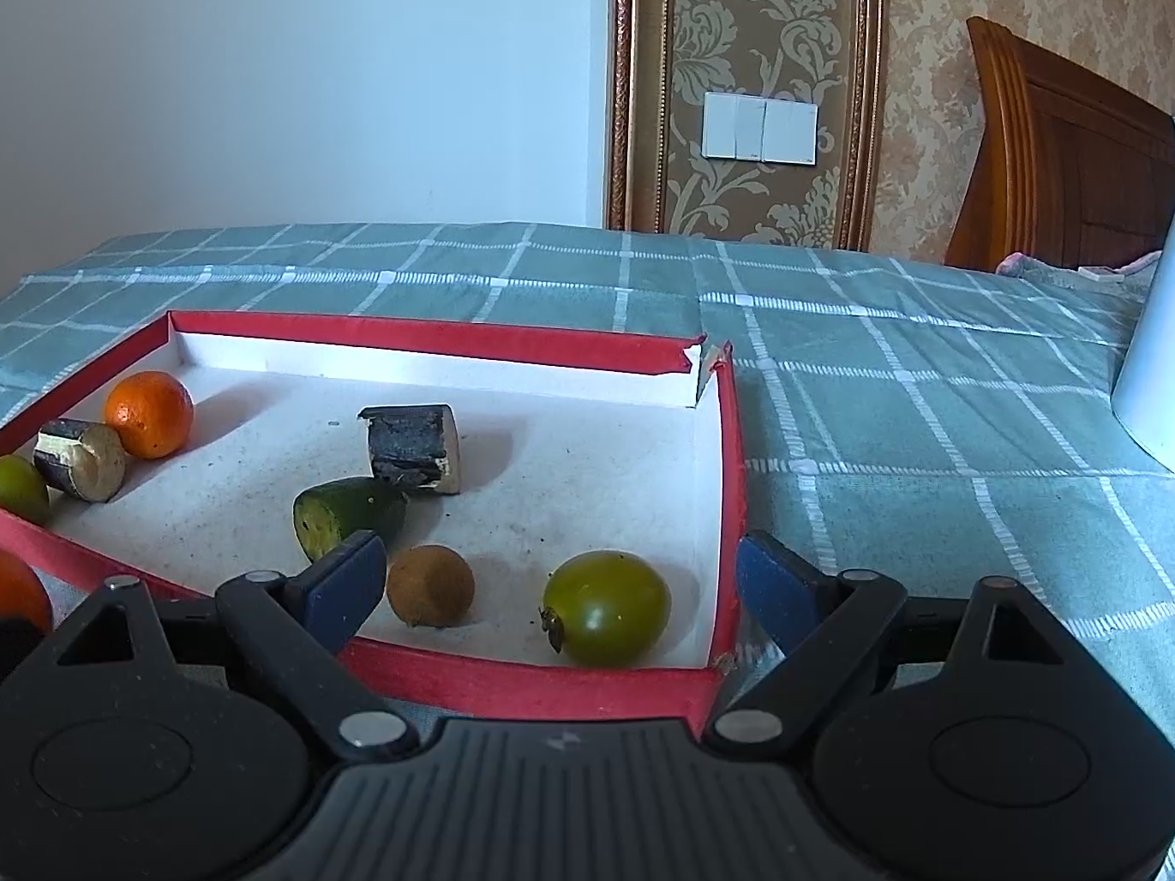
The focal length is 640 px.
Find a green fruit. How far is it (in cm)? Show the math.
Location: (603, 610)
Edges: (541, 608), (670, 608)
Span in the image = 670 - 541 = 129 px
Physical span ≈ 3.6 cm
Distance from the camera = focal length · physical span / span in the image = 640 · 3.6 / 129 = 17.9 cm
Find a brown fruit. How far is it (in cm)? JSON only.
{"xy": [428, 579], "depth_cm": 18.2}
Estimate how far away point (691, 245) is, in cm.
57.6
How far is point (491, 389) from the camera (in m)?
0.317
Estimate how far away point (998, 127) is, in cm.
78.7
